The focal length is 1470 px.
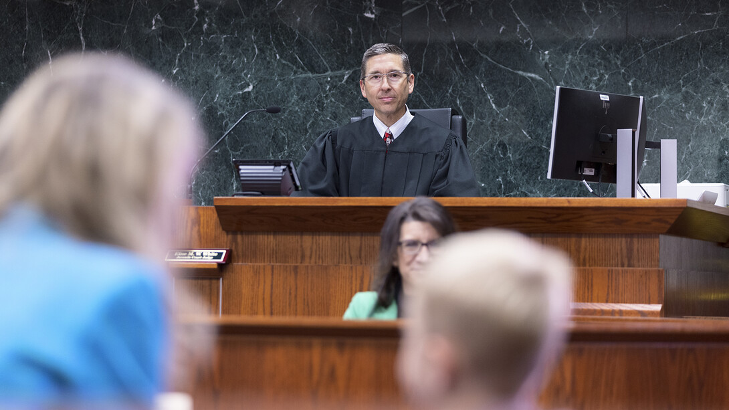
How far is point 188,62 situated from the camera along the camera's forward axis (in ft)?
39.4

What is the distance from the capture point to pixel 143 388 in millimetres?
1380

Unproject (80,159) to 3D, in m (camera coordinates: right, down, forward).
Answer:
(-0.27, -0.04, 1.40)

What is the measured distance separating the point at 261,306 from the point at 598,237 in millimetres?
1446

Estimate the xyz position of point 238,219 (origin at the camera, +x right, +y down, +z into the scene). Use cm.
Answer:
(-53, 6, 621)

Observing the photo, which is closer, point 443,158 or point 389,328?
point 389,328

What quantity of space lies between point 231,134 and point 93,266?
34.9 ft

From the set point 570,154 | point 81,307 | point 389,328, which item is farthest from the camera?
point 570,154

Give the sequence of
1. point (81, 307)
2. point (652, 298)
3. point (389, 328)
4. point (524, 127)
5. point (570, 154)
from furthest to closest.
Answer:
1. point (524, 127)
2. point (570, 154)
3. point (652, 298)
4. point (389, 328)
5. point (81, 307)

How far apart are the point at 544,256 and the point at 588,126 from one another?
5.80m

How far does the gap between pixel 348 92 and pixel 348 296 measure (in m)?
5.76

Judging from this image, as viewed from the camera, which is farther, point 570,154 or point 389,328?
point 570,154

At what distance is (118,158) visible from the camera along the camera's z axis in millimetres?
1396

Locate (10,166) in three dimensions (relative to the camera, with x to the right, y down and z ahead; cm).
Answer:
(-35, -4, 146)

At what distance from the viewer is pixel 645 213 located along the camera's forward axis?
5.60 m

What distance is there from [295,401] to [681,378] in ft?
3.11

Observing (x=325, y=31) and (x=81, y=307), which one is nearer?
(x=81, y=307)

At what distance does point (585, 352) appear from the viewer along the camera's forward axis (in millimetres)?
3537

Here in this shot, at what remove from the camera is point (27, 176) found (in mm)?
1419

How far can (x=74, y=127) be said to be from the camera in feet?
4.68

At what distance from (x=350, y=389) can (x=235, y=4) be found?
8871mm

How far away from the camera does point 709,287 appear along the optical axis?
7.10 metres

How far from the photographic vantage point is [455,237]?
438cm
